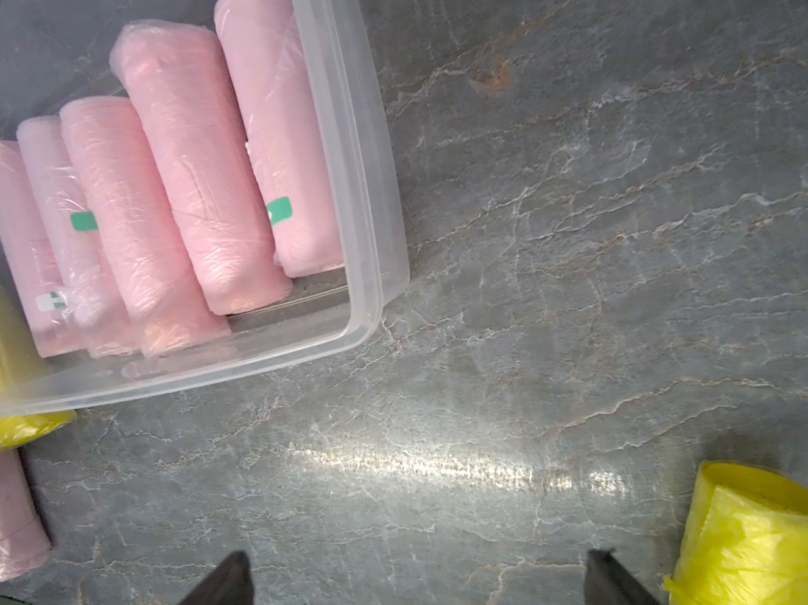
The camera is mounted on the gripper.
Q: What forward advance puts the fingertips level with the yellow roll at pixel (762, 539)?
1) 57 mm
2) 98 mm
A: 1
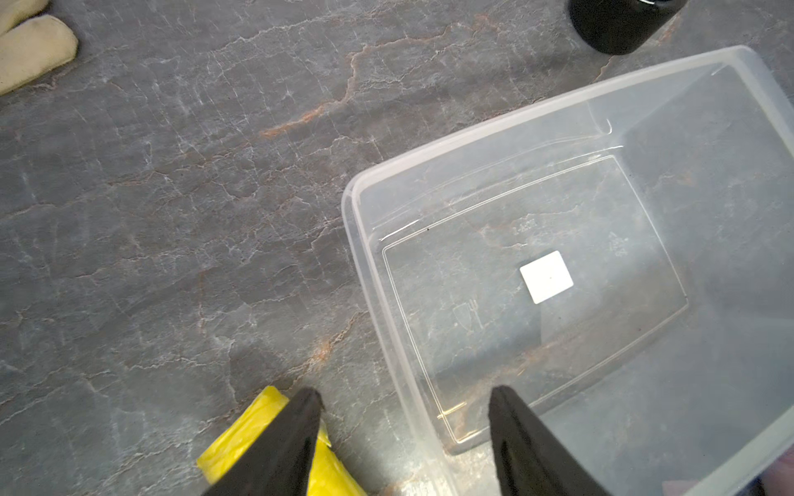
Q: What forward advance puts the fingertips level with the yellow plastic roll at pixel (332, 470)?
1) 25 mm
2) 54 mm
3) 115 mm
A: 1
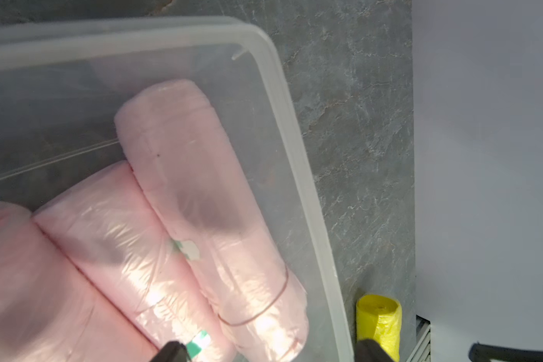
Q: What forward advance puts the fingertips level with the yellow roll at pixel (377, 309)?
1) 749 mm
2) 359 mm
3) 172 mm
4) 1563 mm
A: 3
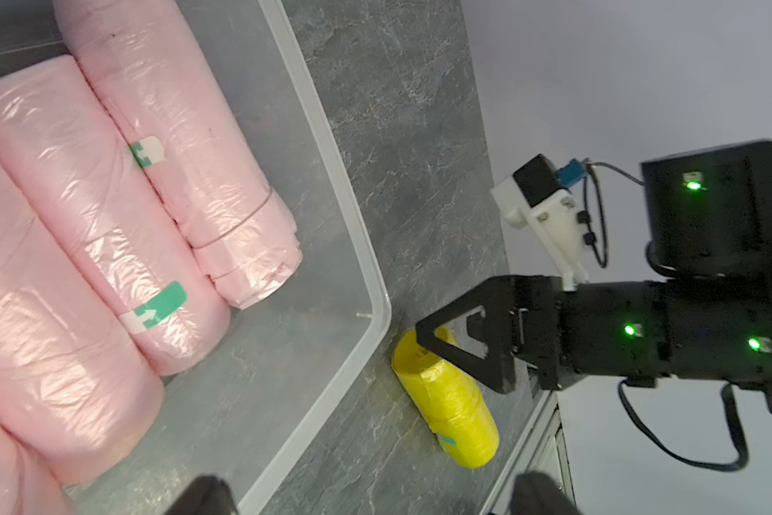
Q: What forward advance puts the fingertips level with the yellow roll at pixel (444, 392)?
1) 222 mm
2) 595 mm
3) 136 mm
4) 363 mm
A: 1
